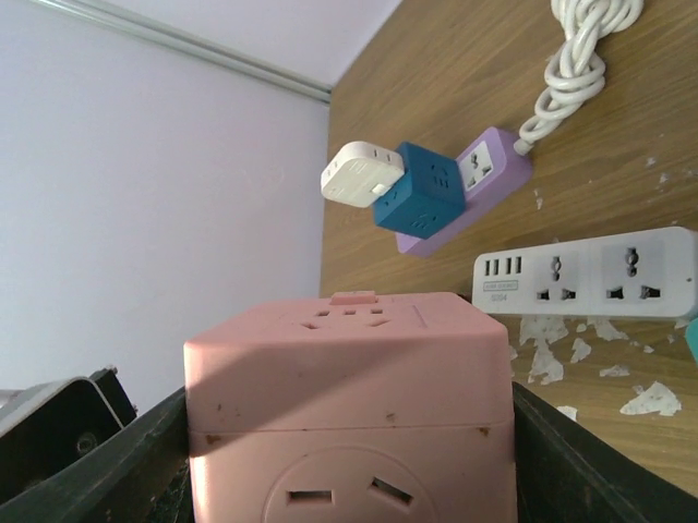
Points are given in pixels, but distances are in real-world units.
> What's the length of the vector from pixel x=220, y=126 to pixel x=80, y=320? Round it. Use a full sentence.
The 3D distance between pixel x=220, y=126 and pixel x=80, y=320 comes to 38 centimetres.
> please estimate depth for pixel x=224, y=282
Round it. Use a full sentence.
The camera sees pixel x=224, y=282 at a depth of 69 centimetres.
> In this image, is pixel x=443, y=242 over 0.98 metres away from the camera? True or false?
False
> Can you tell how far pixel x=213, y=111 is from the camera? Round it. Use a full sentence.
The distance from the camera to pixel x=213, y=111 is 74 centimetres.
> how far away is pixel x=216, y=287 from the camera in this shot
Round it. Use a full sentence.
Along the camera's viewing axis, pixel x=216, y=287 is 69 centimetres out.
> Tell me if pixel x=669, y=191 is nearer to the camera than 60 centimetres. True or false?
True
